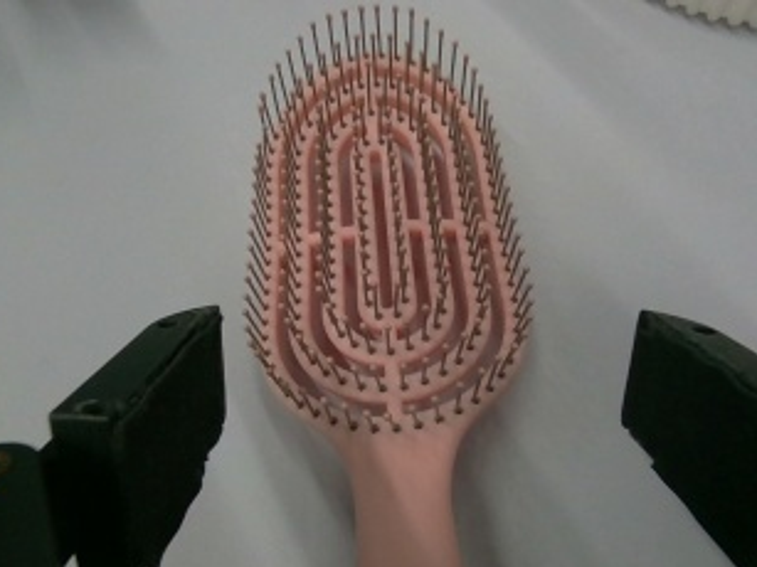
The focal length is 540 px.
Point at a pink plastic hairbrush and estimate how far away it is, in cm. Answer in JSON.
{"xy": [388, 301], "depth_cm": 13.9}
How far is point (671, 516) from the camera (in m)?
0.124
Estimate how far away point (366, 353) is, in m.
0.129
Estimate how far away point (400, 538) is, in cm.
10.6
